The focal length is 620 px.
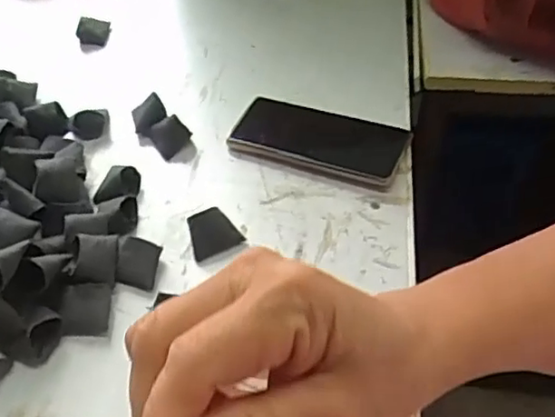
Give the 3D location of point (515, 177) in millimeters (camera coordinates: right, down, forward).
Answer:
(293, -39, 785)

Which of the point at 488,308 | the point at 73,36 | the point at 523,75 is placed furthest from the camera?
the point at 73,36

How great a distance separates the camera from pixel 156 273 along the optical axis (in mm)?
505

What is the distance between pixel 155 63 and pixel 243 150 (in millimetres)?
187

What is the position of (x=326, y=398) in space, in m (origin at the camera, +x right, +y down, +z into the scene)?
(0.015, 0.058, 0.196)

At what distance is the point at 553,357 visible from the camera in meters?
0.30

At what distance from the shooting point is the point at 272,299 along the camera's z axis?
0.614ft

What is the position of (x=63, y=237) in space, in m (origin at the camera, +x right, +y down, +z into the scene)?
(-0.176, 0.024, 0.503)

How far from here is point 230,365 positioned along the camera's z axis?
0.601 ft

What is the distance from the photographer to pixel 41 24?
0.76 meters

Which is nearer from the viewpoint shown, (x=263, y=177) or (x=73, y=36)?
(x=263, y=177)

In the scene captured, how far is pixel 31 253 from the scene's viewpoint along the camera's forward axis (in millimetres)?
476

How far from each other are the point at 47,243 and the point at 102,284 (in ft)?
0.20

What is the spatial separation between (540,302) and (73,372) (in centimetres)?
31.9

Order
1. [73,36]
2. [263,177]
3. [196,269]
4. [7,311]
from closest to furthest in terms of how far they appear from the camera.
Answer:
1. [7,311]
2. [196,269]
3. [263,177]
4. [73,36]

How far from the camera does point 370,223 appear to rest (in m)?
0.53

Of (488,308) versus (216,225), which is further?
(216,225)

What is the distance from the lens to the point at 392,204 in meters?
0.54

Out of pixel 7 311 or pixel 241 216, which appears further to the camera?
pixel 241 216

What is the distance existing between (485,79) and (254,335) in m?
0.53

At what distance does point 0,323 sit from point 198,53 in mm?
379

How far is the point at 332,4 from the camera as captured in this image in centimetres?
78.1

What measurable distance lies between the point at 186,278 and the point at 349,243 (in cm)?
13.6
